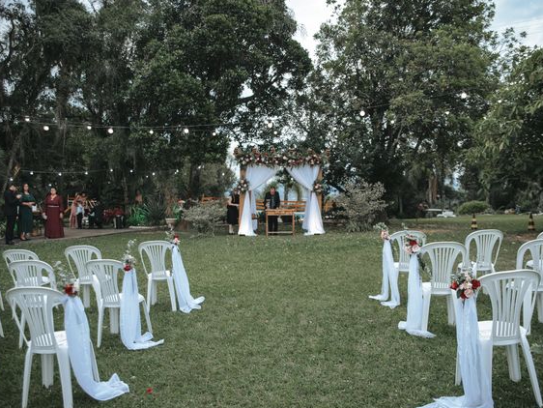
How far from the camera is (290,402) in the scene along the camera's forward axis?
3.39m

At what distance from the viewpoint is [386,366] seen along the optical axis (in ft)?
13.1

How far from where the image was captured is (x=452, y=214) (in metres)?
35.3

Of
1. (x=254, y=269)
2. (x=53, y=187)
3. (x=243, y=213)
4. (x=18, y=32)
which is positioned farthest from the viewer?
(x=53, y=187)

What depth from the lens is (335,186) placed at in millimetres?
18845

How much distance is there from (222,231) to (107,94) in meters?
8.35

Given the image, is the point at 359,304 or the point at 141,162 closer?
the point at 359,304

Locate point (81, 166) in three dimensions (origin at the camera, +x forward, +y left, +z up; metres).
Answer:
(29.00, 12.55, 2.46)

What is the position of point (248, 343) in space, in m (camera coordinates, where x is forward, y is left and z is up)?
(4.67, 0.24, -1.49)

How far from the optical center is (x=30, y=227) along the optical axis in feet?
48.5

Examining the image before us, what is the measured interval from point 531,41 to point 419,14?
14.6ft

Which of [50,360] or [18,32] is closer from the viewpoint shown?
[50,360]

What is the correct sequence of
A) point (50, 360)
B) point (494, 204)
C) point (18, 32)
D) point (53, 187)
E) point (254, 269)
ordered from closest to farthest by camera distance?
point (50, 360) → point (254, 269) → point (18, 32) → point (53, 187) → point (494, 204)

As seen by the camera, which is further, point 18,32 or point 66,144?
point 66,144

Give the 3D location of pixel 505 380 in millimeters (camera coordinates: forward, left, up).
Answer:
(3631, -1982, -1491)

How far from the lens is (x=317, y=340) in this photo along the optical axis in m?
4.68

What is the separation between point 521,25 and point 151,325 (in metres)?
18.8

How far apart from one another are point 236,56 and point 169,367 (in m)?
16.5

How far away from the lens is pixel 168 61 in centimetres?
1745

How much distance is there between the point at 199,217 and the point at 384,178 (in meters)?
8.12

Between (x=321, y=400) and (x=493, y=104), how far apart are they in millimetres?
10833

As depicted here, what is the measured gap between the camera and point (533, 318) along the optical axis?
5163mm

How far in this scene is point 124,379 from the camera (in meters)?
3.97
